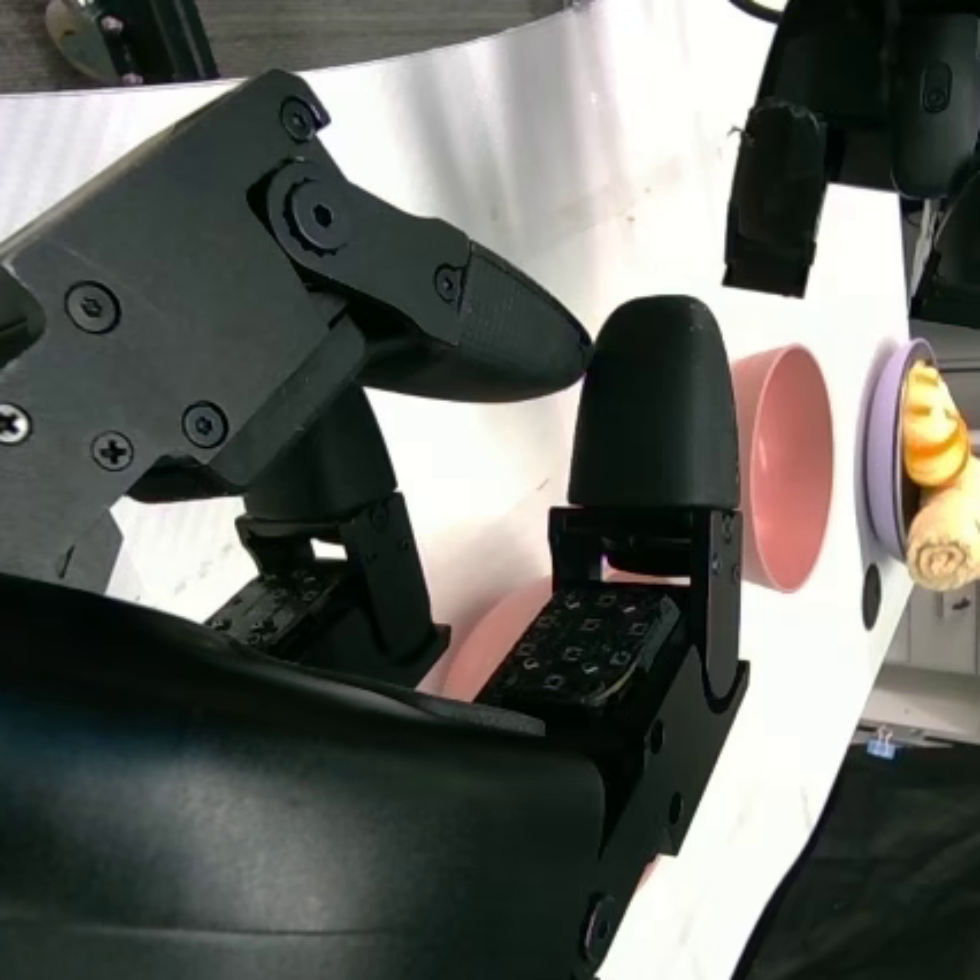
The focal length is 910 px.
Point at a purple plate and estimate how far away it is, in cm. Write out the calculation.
Position in the image: (889, 493)
Edges: (881, 539), (903, 345)
Size in the image = √((903 − 881)² + (539 − 345)²) = 195 px
Actual size ≈ 15.5 cm
Depth = focal length × actual size / size in the image = 910 × 15.5 / 195 = 72.3 cm
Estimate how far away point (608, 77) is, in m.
0.387
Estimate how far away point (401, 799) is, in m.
0.068
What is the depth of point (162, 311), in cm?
7.3
